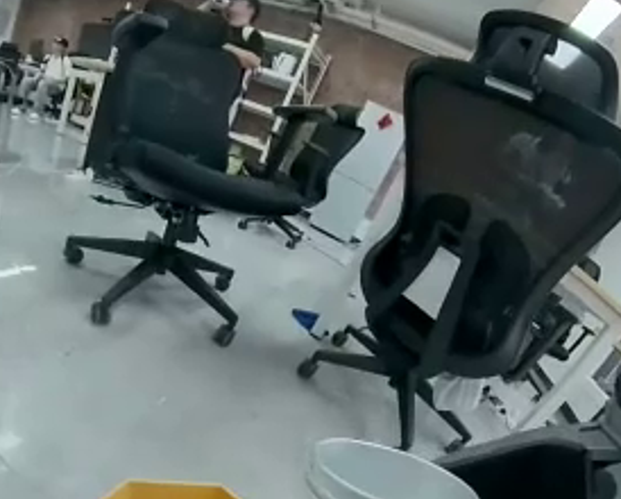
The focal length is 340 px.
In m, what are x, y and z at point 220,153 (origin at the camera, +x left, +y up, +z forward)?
(0.332, 0.385, 1.335)

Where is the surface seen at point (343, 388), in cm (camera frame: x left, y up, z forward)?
(-12.6, -46.2, 110.5)

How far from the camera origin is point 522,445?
0.158 meters

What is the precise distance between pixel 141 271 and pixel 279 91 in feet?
12.930

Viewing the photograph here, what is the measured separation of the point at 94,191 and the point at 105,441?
1.758m

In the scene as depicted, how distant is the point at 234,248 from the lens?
1.984 meters

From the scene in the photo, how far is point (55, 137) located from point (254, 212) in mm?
3475

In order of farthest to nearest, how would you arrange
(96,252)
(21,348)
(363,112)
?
(363,112)
(96,252)
(21,348)

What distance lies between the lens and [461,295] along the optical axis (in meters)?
0.787

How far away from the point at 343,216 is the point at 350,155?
0.676 m

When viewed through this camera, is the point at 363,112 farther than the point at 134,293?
Yes

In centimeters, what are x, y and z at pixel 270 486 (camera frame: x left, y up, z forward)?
(6.3, -48.4, 58.8)

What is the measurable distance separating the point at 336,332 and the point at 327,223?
277.1cm

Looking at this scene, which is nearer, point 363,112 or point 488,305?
point 488,305

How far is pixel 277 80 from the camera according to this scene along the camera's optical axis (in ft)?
13.665

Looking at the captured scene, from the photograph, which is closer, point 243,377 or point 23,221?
point 243,377

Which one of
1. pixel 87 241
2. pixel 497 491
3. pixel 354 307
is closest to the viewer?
pixel 497 491

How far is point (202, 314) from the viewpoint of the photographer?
1.105 meters

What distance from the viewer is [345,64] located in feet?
14.281

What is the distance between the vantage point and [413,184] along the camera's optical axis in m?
0.892

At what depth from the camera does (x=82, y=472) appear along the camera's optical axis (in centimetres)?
39.8

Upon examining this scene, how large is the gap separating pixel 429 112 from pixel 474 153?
134 millimetres

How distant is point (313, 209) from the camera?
4153mm
